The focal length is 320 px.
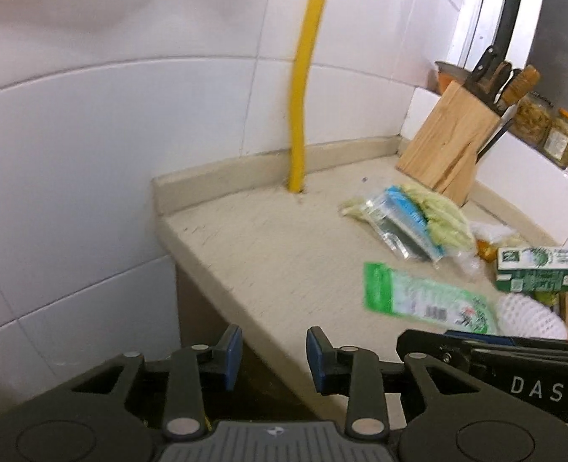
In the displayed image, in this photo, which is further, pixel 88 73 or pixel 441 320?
pixel 441 320

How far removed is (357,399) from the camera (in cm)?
6.7

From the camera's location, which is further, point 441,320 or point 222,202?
point 222,202

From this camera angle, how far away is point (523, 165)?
0.486m

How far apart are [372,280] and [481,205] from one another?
1.391 ft

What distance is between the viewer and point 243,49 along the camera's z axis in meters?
0.299

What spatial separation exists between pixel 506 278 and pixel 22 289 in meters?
0.581

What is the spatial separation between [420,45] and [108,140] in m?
0.597

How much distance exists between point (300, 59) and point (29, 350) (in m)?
0.500

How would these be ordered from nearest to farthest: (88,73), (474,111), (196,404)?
(196,404)
(88,73)
(474,111)

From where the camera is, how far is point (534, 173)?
471 millimetres

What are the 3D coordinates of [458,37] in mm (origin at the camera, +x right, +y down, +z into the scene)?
(433, -493, 585)

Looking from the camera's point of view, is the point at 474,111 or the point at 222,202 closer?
the point at 222,202

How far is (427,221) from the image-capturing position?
37.7 centimetres

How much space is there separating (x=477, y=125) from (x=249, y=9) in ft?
1.344

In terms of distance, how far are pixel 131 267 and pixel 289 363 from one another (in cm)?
24.0

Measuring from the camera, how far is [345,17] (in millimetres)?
361

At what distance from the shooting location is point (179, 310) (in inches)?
17.90

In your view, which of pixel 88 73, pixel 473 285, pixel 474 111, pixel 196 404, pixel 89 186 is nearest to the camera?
pixel 196 404

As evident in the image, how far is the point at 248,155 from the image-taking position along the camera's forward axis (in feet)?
1.304

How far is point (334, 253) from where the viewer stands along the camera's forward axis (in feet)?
1.108

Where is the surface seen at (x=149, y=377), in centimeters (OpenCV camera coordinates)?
(-4.1, 4.4, 8.2)

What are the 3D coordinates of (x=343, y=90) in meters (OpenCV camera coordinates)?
(0.094, -0.221, 0.453)
